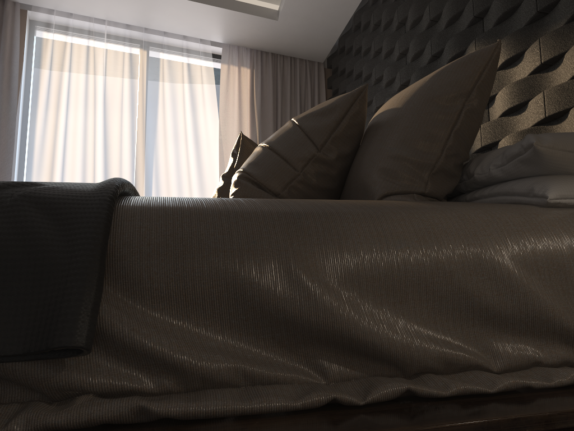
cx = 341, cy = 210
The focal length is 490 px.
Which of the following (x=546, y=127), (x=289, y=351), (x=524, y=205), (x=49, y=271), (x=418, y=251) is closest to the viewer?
(x=49, y=271)

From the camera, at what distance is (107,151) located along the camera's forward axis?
3.75 meters

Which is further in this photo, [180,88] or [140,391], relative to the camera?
[180,88]

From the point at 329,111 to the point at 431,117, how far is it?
314 millimetres

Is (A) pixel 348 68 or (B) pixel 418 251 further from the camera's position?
(A) pixel 348 68

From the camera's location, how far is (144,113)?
3961 millimetres

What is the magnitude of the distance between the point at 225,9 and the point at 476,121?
9.69 ft

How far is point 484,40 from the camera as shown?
213cm

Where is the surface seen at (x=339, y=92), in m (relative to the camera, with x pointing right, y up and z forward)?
(-0.01, 0.99, 4.16)

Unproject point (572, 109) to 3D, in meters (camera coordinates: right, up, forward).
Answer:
(0.77, 0.33, 1.64)

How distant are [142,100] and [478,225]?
3652 mm

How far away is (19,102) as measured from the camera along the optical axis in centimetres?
355

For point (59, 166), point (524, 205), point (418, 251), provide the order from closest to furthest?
point (418, 251)
point (524, 205)
point (59, 166)

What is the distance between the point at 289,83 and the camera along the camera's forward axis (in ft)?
14.8

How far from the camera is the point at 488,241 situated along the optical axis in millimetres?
876

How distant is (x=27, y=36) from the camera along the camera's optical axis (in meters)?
3.63

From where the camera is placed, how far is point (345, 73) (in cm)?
415

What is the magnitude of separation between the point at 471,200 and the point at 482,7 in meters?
1.19

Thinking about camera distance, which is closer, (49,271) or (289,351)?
(49,271)

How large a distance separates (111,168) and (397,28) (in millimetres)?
2340

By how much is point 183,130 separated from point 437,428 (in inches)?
151

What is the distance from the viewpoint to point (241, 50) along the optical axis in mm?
4341

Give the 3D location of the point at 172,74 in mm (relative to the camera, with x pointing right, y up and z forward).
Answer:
(-1392, 1126, 4082)
